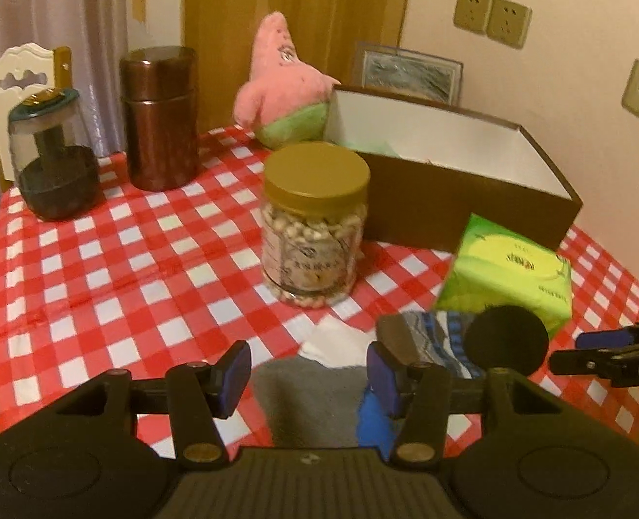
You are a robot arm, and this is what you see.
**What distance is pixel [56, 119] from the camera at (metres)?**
around 0.338 m

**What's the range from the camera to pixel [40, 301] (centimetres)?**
around 31.0 cm

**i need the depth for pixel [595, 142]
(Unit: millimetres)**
around 471 mm

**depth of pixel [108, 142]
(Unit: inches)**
around 49.3 in

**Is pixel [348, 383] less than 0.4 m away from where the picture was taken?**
yes

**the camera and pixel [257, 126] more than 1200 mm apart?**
no

